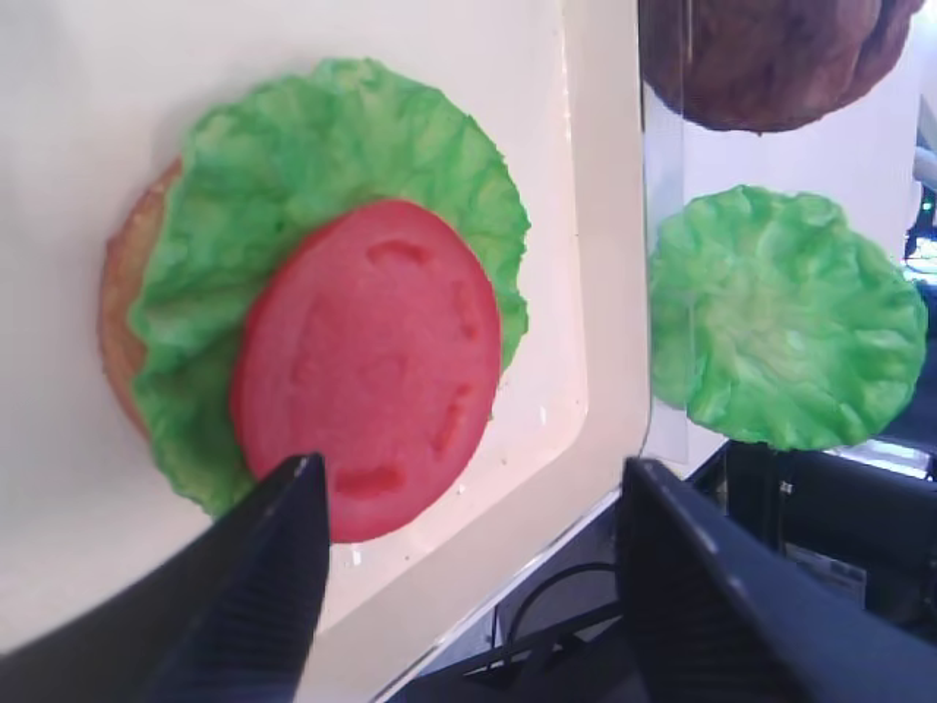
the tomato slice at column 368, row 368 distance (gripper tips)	0.056 m
